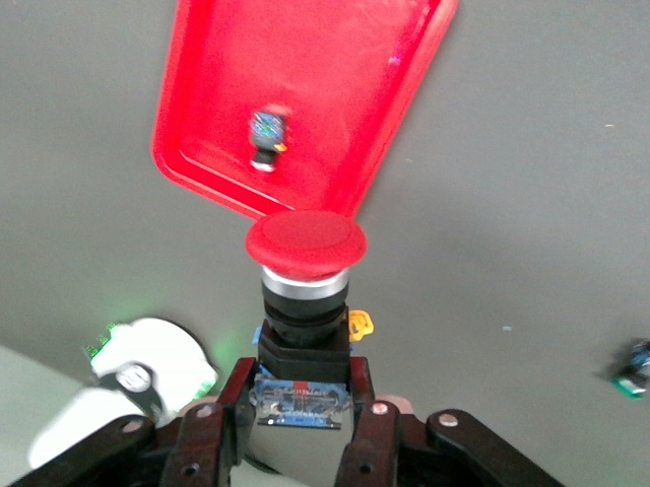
(1) Please compute the straight-line distance between the spot at pixel x=341, y=438 and the spot at pixel x=589, y=196. Use inches. Digits only.
Solution: 21.4
(2) Check whether the distance from the camera to the spot at pixel x=481, y=406 is below 35 inches.
Solution: yes
(3) Checking: how far is the spot at pixel x=48, y=185 from the spot at pixel x=493, y=212 (inches)? Digits only.
Solution: 24.4
(4) So how far away from us is the spot at pixel x=341, y=438 in this picture (inches)? Digits only.
Solution: 27.4
(5) The spot at pixel x=589, y=196 — depth (inches)? Digits only.
Solution: 17.5
(6) please estimate depth for the spot at pixel x=493, y=212
Use inches. Digits only.
Solution: 18.6
(7) how far the spot at pixel x=481, y=406 from the spot at pixel x=5, y=203
Use inches. Digits only.
Solution: 31.4
